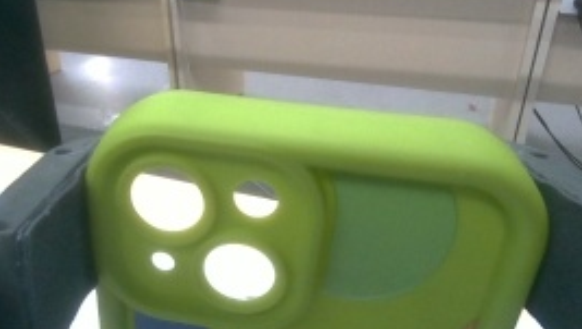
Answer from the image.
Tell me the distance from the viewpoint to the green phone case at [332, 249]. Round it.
8 cm
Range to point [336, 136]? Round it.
8 cm
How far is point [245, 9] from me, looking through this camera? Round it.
158 cm
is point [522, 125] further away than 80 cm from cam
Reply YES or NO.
YES
